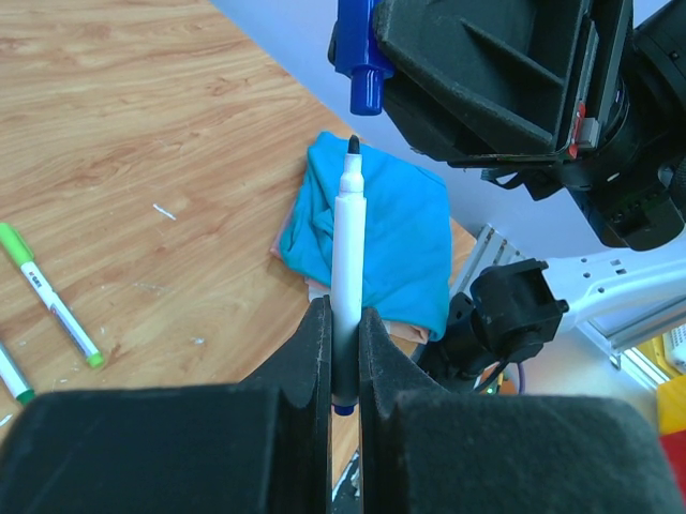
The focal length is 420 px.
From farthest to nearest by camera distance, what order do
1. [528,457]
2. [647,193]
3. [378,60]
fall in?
[647,193] > [378,60] > [528,457]

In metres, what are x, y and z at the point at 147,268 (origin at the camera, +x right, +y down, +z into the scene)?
(-0.184, 0.007, 0.380)

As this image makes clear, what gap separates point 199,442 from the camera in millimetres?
32

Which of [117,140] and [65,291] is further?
[117,140]

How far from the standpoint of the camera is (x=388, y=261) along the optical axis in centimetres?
50.3

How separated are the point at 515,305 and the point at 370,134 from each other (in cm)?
45.7

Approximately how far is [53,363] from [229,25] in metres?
0.622

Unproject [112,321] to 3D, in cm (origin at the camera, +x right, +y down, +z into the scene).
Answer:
(-19.3, 5.0, 33.7)

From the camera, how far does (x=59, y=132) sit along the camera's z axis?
41.6 cm

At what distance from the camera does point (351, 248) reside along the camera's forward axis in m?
0.119

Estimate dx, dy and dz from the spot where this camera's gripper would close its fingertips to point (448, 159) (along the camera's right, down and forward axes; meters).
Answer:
(0.042, -0.061, 0.023)

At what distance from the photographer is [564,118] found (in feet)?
0.478

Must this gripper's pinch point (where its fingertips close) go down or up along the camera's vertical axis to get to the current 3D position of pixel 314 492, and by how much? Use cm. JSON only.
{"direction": "down", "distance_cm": 1.8}

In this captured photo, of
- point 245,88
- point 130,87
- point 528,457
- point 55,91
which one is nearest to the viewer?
point 528,457

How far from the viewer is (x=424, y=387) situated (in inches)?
3.04

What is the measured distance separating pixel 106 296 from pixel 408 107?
317 millimetres

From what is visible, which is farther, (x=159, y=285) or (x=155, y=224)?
(x=155, y=224)

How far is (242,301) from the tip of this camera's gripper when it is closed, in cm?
28.0

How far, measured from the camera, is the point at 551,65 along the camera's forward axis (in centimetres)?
14.6

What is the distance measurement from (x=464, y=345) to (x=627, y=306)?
0.159 m

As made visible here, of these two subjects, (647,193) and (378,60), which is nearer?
(378,60)

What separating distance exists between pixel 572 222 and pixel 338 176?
1.327 feet

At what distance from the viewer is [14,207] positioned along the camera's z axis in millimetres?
351

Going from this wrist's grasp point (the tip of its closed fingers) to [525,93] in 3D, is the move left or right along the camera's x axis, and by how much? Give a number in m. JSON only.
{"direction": "right", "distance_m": 0.063}

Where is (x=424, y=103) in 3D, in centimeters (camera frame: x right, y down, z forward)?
(2.5, -5.1, 13.6)

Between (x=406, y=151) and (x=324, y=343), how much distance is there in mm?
672

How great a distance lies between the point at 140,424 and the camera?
33mm
